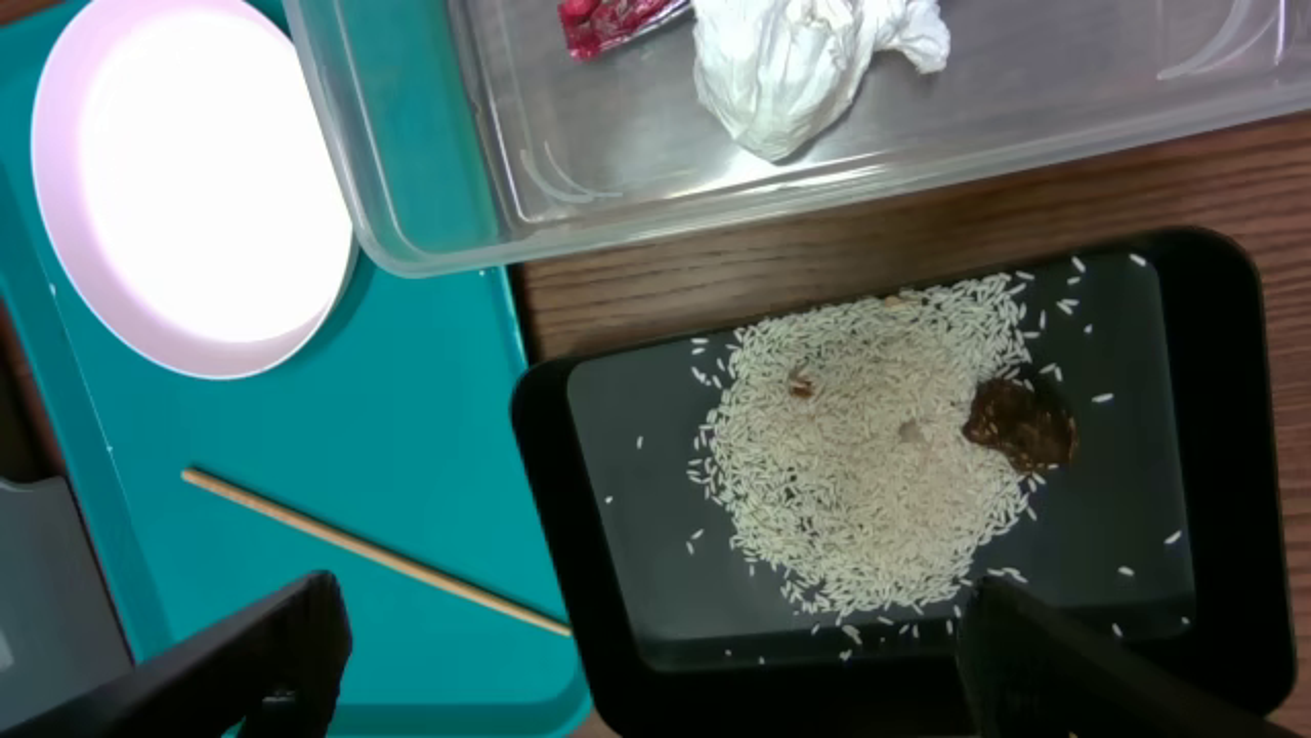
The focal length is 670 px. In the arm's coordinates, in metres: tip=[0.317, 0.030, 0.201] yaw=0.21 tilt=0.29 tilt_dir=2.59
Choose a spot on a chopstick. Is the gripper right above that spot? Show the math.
Chopstick: at (293, 519)
Where the gripper would land: (751, 341)
Offset right in the picture ≈ -0.249 m
Offset up in the picture ≈ -0.113 m
Picture right, in the arm's axes = (cos(yaw), sin(yaw)) = (cos(0.21), sin(0.21)) = (0.978, 0.208)
Picture up, in the arm's axes = (-sin(yaw), cos(yaw)) = (-0.208, 0.978)
Move = offset right * picture right + offset up * picture up = -0.249 * (0.978, 0.208) + (-0.113) * (-0.208, 0.978) = (-0.220, -0.162) m
Target = tip + move = (0.317, 0.030) + (-0.220, -0.162) = (0.097, -0.132) m
Distance to move = sqrt((-0.220)^2 + (-0.162)^2) = 0.273 m
Lined up (within 0.02 m)? 0.273 >= 0.02, so no
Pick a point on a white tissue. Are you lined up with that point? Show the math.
White tissue: at (785, 50)
Where the gripper would land: (751, 341)
Offset right in the picture ≈ 0.010 m
Offset up in the picture ≈ 0.106 m
Picture right, in the arm's axes = (cos(yaw), sin(yaw)) = (cos(0.21), sin(0.21)) = (0.978, 0.208)
Picture up, in the arm's axes = (-sin(yaw), cos(yaw)) = (-0.208, 0.978)
Move = offset right * picture right + offset up * picture up = 0.010 * (0.978, 0.208) + 0.106 * (-0.208, 0.978) = (-0.012, 0.106) m
Target = tip + move = (0.317, 0.030) + (-0.012, 0.106) = (0.305, 0.136) m
Distance to move = sqrt((-0.012)^2 + 0.106^2) = 0.107 m
Lined up (within 0.02 m)? 0.107 >= 0.02, so no
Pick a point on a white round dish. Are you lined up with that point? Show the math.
White round dish: at (189, 195)
Where the gripper would land: (751, 341)
Offset right in the picture ≈ -0.290 m
Offset up in the picture ≈ 0.063 m
Picture right, in the arm's axes = (cos(yaw), sin(yaw)) = (cos(0.21), sin(0.21)) = (0.978, 0.208)
Picture up, in the arm's axes = (-sin(yaw), cos(yaw)) = (-0.208, 0.978)
Move = offset right * picture right + offset up * picture up = -0.290 * (0.978, 0.208) + 0.063 * (-0.208, 0.978) = (-0.297, 0.001) m
Target = tip + move = (0.317, 0.030) + (-0.297, 0.001) = (0.020, 0.031) m
Distance to move = sqrt((-0.297)^2 + 0.001^2) = 0.297 m
Lined up (within 0.02 m)? 0.297 >= 0.02, so no
